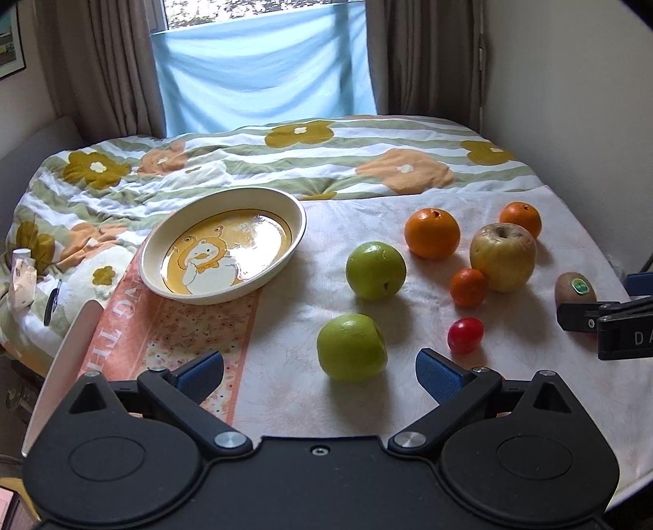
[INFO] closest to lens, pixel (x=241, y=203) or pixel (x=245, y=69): Pixel (x=241, y=203).
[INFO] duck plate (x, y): (x=223, y=246)
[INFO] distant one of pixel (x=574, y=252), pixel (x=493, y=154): Pixel (x=493, y=154).
